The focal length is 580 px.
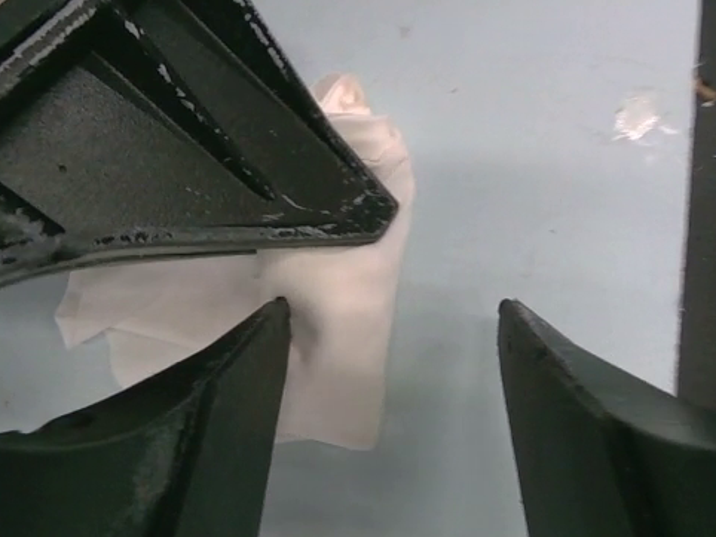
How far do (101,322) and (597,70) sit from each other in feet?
0.555

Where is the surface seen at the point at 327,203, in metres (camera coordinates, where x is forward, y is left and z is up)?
(0.140, 0.007, 0.016)

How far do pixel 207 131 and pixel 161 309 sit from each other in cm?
8.1

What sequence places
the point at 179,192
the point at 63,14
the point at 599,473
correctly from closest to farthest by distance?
the point at 599,473
the point at 63,14
the point at 179,192

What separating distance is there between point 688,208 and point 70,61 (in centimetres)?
16.6

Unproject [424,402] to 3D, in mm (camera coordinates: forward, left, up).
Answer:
(168, -19, -39)

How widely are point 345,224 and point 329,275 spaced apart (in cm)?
2.6

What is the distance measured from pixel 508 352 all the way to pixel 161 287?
0.356 feet

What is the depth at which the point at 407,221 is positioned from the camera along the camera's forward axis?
17.1cm

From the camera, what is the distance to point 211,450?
3.59 inches

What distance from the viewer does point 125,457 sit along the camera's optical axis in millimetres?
64

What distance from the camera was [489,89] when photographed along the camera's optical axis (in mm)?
168

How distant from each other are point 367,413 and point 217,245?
0.245 feet

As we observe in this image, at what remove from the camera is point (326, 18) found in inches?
7.06

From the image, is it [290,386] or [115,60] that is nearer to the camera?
[115,60]

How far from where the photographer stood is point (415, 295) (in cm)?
17.0

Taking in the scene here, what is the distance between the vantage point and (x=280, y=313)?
140 mm

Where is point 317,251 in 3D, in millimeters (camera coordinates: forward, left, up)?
(163, 11, 5)

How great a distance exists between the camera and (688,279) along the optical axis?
0.165 m

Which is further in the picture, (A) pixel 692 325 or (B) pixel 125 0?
(A) pixel 692 325

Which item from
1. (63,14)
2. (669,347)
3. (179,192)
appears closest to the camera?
(63,14)

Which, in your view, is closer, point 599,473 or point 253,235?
point 599,473

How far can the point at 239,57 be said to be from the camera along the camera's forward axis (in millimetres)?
128
